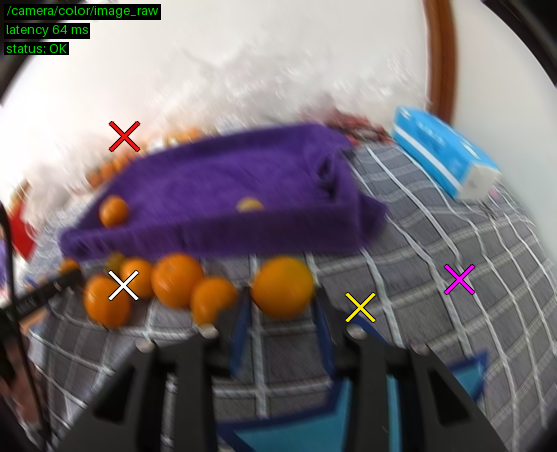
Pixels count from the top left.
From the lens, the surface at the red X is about 39.7 cm away.
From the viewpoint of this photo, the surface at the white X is 13.6 cm away.
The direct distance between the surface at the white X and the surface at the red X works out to 48.5 cm.
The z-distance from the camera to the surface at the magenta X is 12.1 cm.
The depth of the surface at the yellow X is 12.6 cm.
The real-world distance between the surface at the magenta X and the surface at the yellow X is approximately 8.7 cm.
